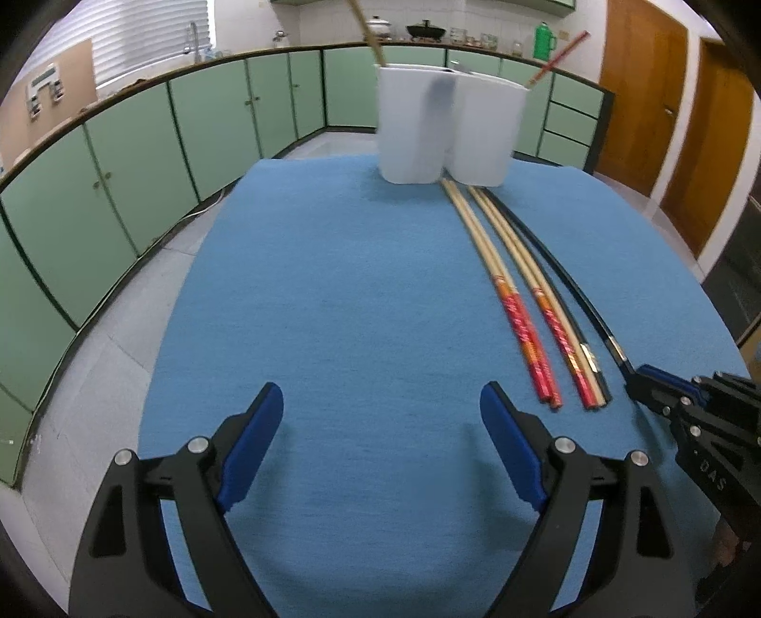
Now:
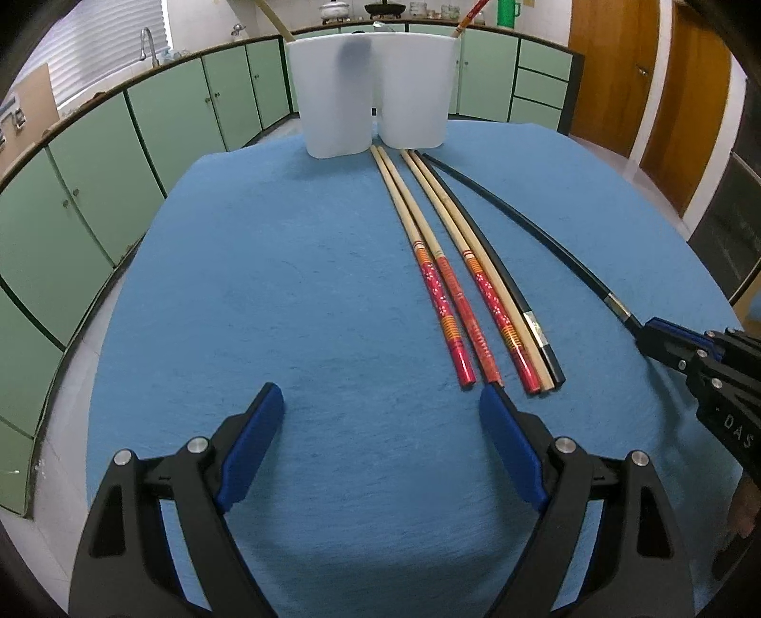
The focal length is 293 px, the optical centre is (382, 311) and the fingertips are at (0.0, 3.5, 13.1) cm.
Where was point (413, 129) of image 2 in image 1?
[479, 166]
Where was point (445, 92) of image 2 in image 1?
[512, 136]
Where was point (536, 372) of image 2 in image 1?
[592, 392]
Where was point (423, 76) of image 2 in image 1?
[496, 121]
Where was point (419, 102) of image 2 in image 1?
[488, 143]
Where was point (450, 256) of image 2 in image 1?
[522, 292]
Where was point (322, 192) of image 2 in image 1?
[393, 216]
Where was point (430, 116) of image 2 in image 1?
[496, 156]
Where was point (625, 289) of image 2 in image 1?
[647, 331]
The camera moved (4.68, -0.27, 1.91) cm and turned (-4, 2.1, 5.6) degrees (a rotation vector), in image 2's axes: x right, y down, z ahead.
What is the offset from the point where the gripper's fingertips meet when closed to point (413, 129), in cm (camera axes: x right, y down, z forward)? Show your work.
In image 1: (479, 166)
Lens distortion: too large to triangulate
Estimated depth ≈ 24.2 cm
Right of the camera ≈ 3.0 cm
Down from the camera ≈ -17.6 cm
Offset = (right, down, depth) - fingertips = (3.0, -17.6, 24.2) - (0.0, 3.5, 13.1) = (3.0, -21.1, 11.1) cm
Would closing now pinch that exact spot? no
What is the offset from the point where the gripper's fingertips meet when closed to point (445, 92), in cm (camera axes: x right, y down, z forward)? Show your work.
In image 1: (512, 136)
Lens distortion: too large to triangulate
Estimated depth ≈ 21.3 cm
Right of the camera ≈ 5.9 cm
Down from the camera ≈ -20.6 cm
Offset = (right, down, depth) - fingertips = (5.9, -20.6, 21.3) - (0.0, 3.5, 13.1) = (5.9, -24.1, 8.2) cm
Would closing now pinch that exact spot? no
